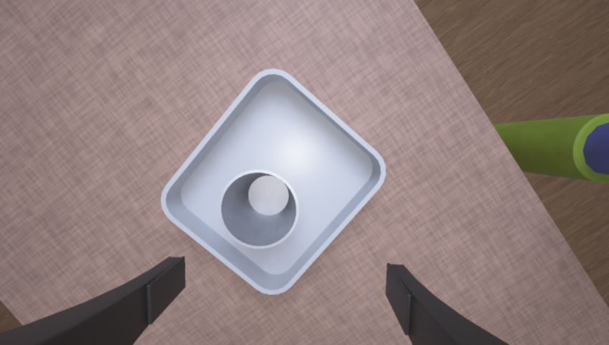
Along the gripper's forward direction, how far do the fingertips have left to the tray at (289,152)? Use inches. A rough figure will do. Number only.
11

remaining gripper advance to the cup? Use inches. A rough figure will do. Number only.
11

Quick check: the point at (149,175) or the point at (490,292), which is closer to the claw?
point at (149,175)

